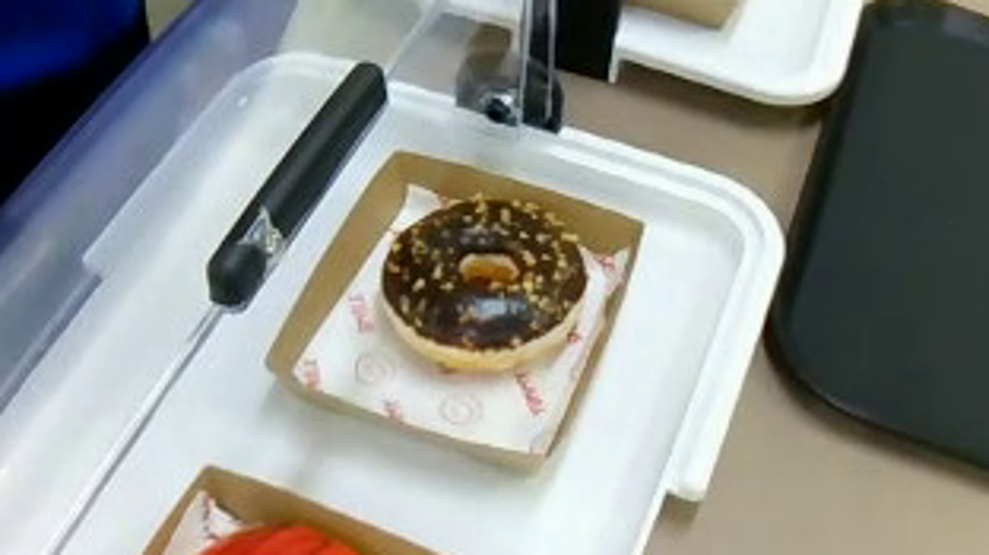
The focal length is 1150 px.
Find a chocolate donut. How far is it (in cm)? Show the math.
Location: (483, 277)
Opposite edges: (381, 283), (584, 283)
Apparent size = 584 - 381 = 203 px
True size: about 9.1 cm
Distance from the camera = focal length * true size / apparent size = 1150 * 9.1 / 203 = 51.6 cm
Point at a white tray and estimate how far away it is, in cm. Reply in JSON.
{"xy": [781, 49], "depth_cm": 65.4}
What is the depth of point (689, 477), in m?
0.463
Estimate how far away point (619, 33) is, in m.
0.635
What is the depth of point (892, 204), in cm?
58.7
